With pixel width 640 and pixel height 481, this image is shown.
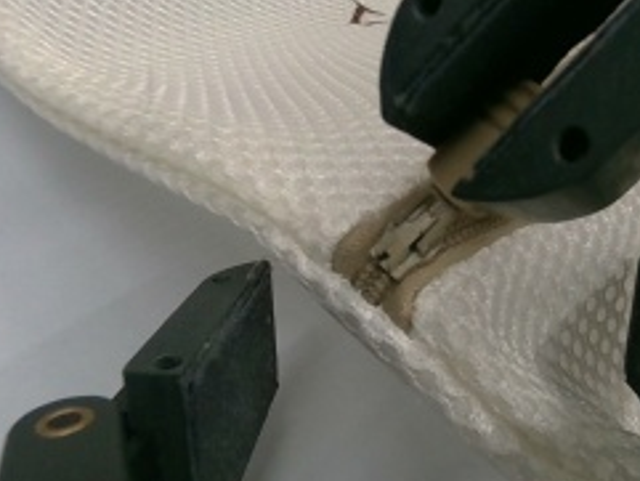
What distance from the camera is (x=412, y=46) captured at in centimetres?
6.6

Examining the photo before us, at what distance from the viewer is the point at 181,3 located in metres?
0.17

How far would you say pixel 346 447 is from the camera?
0.12 metres

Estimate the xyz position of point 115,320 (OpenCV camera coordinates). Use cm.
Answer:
(-4.1, 1.6, 12.3)

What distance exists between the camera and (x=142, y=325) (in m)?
0.12

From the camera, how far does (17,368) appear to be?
4.43 inches

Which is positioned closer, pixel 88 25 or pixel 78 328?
pixel 78 328

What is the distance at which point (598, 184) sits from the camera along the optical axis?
58mm

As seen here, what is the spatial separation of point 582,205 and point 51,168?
12.1 cm

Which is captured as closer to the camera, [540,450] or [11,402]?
[540,450]

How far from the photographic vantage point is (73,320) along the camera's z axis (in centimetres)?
12.1

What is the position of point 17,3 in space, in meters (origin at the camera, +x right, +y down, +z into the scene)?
(-0.062, -0.049, 0.129)

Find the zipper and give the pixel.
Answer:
[402, 240]

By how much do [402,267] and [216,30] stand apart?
120 millimetres

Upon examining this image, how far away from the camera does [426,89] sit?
0.07 m

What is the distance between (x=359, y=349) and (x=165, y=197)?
59 millimetres

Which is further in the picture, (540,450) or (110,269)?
(110,269)
